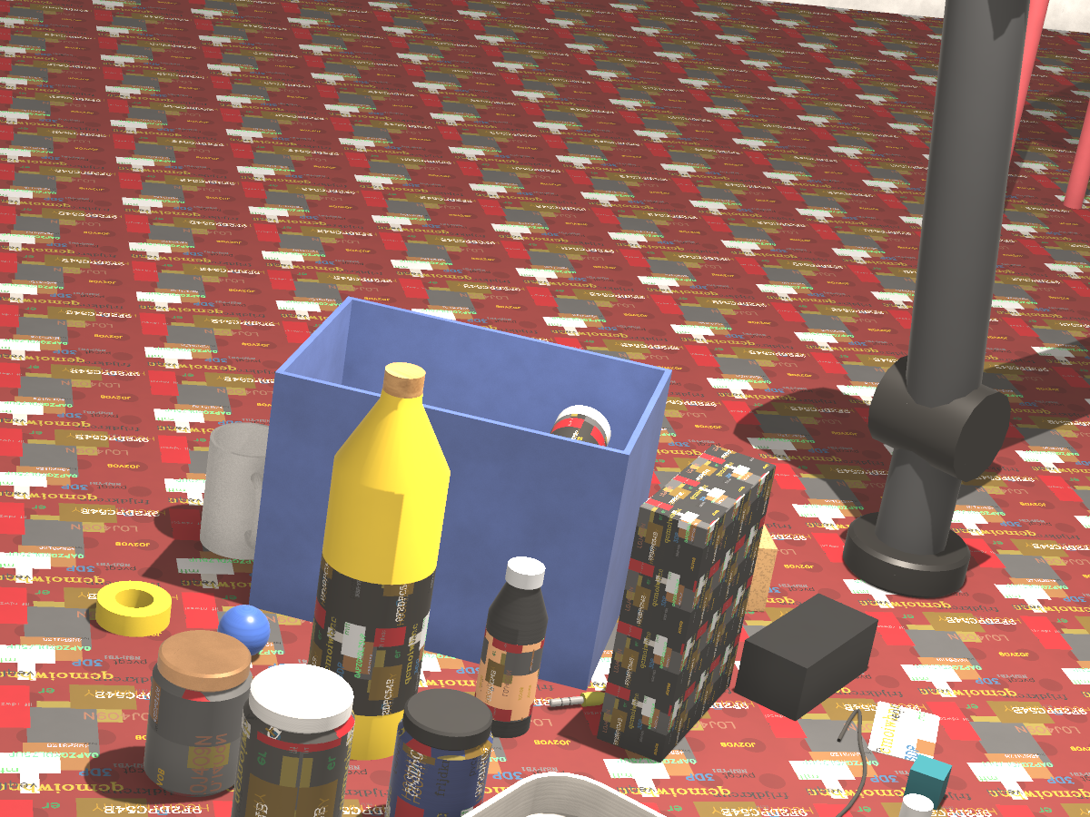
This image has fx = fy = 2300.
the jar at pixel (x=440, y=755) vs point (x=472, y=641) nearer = the jar at pixel (x=440, y=755)
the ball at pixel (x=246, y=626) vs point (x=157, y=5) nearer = the ball at pixel (x=246, y=626)
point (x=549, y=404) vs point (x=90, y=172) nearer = point (x=549, y=404)
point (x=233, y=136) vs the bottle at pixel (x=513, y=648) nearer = the bottle at pixel (x=513, y=648)
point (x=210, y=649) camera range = 169 cm
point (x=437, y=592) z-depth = 193 cm
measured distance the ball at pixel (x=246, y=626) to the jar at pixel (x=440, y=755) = 29 cm
